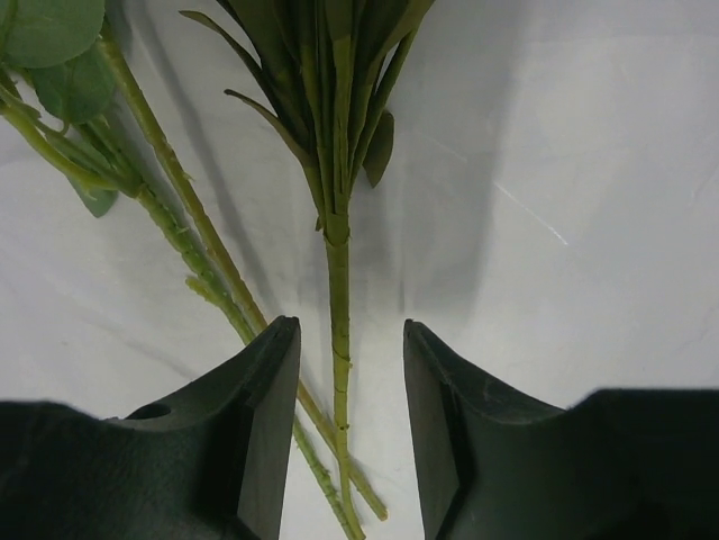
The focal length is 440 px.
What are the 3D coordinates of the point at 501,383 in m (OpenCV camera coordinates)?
(0.029, 0.023, 0.090)

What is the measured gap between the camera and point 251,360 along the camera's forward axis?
0.10m

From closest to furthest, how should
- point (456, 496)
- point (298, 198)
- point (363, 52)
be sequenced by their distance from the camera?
point (456, 496)
point (363, 52)
point (298, 198)

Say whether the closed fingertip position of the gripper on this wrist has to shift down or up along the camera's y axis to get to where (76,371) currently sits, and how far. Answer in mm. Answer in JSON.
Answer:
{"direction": "down", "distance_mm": 26}

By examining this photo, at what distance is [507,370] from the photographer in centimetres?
17.2

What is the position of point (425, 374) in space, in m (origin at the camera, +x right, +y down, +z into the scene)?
(0.014, 0.023, 0.099)

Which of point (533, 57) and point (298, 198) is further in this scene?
point (298, 198)

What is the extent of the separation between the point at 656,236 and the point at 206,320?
15.7 centimetres

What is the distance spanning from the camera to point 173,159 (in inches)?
4.86

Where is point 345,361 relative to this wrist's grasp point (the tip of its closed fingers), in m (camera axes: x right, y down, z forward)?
(-0.002, 0.014, 0.011)

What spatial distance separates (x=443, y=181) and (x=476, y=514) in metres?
0.09

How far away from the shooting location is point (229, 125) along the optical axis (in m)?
0.12

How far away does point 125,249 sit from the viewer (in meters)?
0.15

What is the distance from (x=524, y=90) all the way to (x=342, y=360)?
0.10m

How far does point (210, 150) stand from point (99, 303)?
0.274 ft

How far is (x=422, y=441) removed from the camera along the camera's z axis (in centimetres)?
10.2

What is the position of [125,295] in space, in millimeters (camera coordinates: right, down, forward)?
(-89, 9, 165)

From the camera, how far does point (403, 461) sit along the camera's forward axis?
0.21 metres

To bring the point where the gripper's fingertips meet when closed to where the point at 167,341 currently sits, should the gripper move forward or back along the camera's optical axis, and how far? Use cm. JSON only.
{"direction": "forward", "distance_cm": 2.9}

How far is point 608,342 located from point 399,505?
144mm

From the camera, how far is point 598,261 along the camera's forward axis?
0.14m

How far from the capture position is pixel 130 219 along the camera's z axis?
14.6 cm

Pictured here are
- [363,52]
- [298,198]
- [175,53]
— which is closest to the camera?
[363,52]

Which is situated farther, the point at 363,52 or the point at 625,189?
the point at 625,189

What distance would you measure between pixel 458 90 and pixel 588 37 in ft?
0.10

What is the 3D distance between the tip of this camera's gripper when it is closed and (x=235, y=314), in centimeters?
4.5

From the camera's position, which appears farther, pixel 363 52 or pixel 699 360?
pixel 699 360
